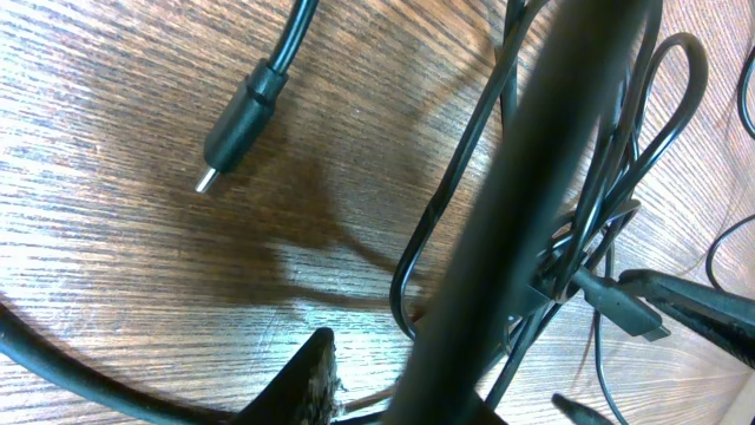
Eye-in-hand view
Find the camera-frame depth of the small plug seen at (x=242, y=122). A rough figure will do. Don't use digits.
seven centimetres
